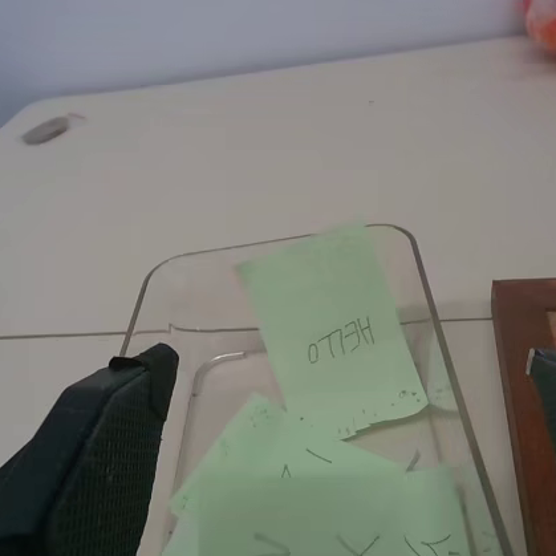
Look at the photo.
Q1. Would a 12 centimeters slot accommodate the green note widthwise?
A1. Yes

